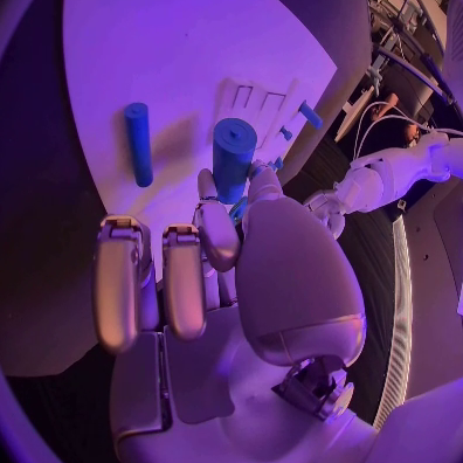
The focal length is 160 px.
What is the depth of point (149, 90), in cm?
7.6
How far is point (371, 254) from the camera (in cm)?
140.0
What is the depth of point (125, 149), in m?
0.089
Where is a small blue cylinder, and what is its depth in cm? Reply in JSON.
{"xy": [136, 113], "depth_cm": 7.1}
